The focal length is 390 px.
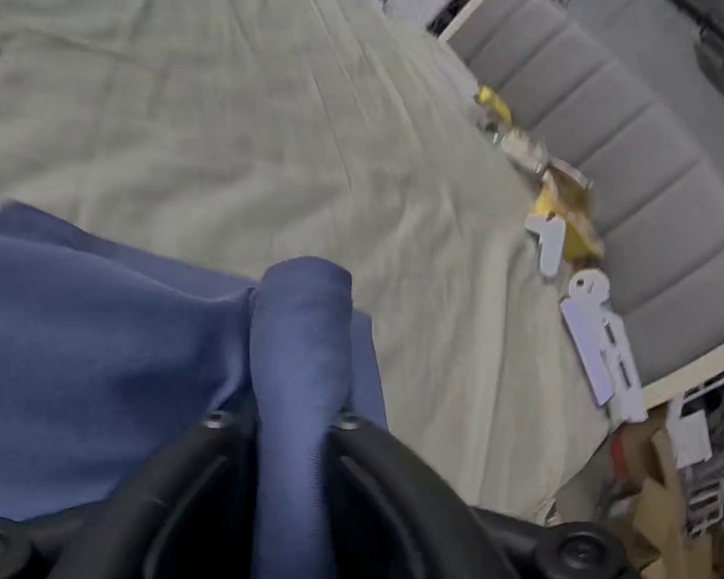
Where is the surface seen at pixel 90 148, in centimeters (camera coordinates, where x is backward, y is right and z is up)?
(-16.6, -14.7, 7.4)

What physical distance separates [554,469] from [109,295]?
1.266ft

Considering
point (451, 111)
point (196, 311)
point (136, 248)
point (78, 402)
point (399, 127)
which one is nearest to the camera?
point (78, 402)

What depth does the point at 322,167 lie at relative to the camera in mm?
298

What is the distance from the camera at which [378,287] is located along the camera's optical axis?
27.4cm

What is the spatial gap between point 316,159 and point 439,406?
20.9 centimetres

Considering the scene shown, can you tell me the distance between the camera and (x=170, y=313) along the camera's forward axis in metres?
0.127

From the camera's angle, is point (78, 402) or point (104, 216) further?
point (104, 216)

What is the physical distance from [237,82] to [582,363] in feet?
1.757

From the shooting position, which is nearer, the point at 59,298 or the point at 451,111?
the point at 59,298

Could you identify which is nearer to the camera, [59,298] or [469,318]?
[59,298]

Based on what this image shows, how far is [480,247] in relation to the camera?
1.373ft

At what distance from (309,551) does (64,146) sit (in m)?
0.216

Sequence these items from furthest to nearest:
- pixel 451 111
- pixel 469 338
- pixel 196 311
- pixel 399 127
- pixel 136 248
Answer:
pixel 451 111 > pixel 399 127 > pixel 469 338 > pixel 136 248 > pixel 196 311

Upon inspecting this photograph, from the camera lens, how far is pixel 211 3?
1.047ft

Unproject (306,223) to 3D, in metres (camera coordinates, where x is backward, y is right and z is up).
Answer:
(-0.255, -0.037, 0.044)

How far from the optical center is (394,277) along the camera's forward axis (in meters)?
0.292

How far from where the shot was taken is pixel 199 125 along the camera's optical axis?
22.8cm

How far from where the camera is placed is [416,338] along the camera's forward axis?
0.276m

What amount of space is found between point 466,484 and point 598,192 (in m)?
0.724

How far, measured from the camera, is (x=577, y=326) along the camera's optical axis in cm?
50.8

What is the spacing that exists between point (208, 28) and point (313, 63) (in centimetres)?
13.3

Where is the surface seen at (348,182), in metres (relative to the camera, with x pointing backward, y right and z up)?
(-0.311, -0.010, 0.088)
